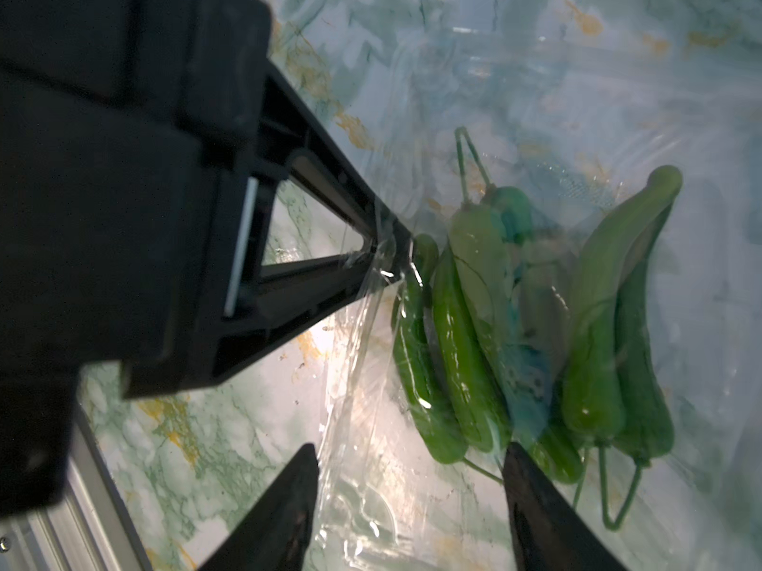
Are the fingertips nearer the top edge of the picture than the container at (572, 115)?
No
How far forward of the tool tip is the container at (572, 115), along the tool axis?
10.7 centimeters
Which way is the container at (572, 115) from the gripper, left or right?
Right
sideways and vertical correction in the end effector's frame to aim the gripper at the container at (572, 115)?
Right by 8.1 centimeters; up by 8.5 centimeters
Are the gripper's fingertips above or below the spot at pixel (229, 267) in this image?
Below
